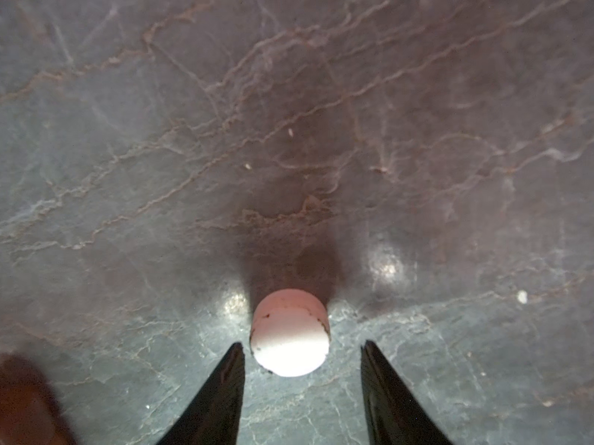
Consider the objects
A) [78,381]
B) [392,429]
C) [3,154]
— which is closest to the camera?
[392,429]

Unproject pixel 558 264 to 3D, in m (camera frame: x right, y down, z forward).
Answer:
(0.104, 0.016, 0.099)

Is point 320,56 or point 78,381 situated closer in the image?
point 320,56

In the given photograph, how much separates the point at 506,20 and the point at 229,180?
0.097 meters

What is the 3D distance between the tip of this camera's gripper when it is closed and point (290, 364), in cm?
0.4

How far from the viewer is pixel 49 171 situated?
88mm

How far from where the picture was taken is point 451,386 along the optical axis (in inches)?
4.72

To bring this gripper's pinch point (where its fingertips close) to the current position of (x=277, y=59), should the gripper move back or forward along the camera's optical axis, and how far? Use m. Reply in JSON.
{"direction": "back", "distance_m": 0.019}

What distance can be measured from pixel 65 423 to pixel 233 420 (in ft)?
0.350

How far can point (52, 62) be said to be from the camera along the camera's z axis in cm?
7.7

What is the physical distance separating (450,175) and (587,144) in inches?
1.82

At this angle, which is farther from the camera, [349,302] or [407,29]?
[349,302]

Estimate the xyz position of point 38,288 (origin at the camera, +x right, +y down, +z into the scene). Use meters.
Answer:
(-0.104, 0.025, 0.103)

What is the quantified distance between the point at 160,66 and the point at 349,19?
59mm

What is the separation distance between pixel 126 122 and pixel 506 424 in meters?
0.211

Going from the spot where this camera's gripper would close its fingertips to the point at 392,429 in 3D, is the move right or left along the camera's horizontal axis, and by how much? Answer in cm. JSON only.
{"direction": "right", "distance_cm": 2.3}

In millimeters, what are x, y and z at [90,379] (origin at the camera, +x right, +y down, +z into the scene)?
(-95, 68, 118)

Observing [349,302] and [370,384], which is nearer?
[370,384]

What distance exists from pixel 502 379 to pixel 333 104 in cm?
14.1

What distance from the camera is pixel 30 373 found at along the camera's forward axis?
0.383 feet

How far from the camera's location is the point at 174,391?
12.1 cm

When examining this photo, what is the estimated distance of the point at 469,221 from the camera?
93 mm

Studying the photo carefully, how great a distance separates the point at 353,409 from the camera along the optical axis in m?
0.125

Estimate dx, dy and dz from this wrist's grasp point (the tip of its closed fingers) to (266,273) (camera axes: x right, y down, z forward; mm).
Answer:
(-12, -29, 5)

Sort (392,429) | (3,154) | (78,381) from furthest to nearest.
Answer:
(78,381)
(3,154)
(392,429)

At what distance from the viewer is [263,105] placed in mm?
80

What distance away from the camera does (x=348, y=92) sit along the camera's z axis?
0.079 meters
